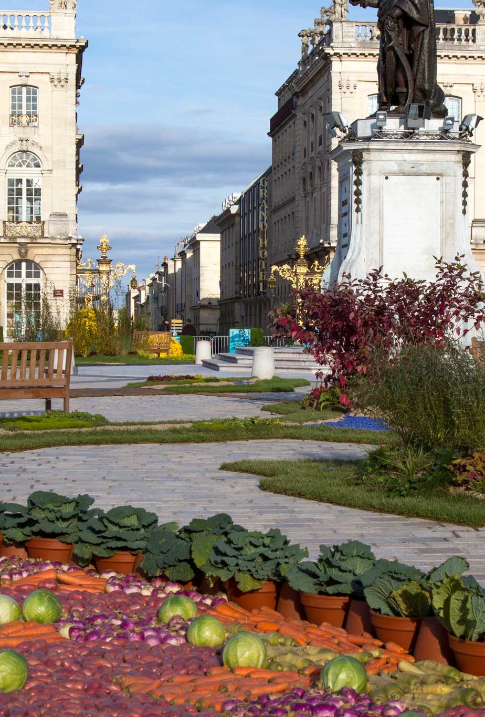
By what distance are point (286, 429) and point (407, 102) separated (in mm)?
6949

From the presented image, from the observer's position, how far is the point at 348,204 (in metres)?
17.2

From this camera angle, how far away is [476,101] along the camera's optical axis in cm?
6044

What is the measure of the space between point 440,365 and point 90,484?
9.81 feet

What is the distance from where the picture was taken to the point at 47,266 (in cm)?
5662

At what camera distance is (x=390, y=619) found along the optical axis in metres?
4.04

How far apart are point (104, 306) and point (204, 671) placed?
137 feet

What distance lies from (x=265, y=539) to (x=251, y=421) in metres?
8.81

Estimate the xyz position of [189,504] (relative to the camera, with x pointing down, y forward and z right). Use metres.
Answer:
(1.05, 7.71, -0.39)

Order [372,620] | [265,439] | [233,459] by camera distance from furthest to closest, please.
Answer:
[265,439], [233,459], [372,620]

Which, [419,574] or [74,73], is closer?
[419,574]

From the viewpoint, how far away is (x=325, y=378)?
14969 mm

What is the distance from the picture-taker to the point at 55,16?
56.8 meters

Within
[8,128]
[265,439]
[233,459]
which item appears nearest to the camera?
[233,459]

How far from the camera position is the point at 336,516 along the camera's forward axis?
730 cm

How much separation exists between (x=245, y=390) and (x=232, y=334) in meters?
25.2

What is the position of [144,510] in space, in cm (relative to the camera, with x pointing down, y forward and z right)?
(79, 555, -51)

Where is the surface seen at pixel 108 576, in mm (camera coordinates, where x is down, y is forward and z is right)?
(1041, 5097, -640)

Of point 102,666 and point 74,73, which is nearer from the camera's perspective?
point 102,666

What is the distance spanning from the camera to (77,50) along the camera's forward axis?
57.0 m

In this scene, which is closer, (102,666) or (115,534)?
(102,666)

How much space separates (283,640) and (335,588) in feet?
1.06

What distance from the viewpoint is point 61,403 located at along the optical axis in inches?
767
